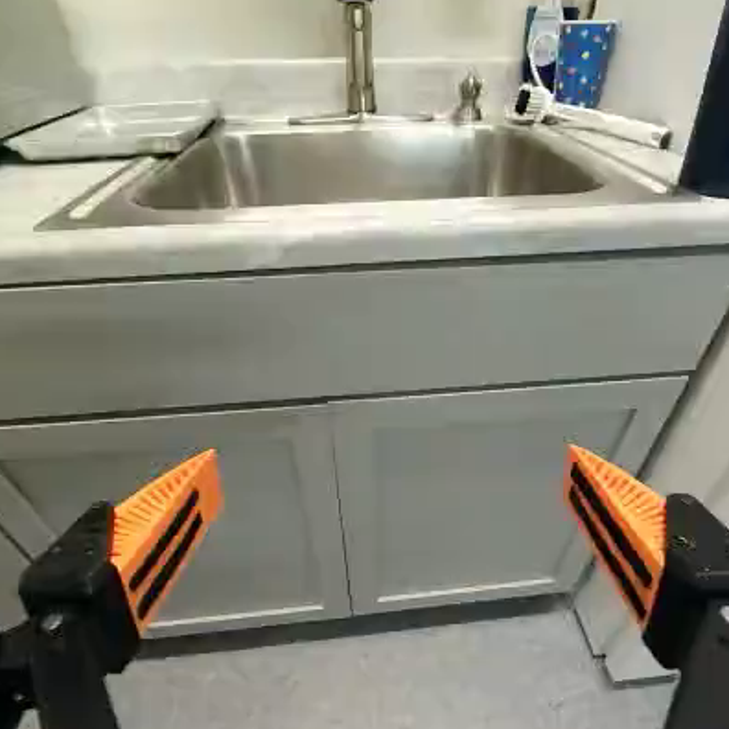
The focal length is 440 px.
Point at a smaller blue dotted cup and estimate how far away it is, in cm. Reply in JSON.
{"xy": [586, 39], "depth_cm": 68.9}
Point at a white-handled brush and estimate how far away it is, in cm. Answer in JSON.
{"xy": [538, 105], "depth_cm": 73.4}
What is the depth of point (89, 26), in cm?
75.9
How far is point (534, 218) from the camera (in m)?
0.407
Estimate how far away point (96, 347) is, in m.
0.425
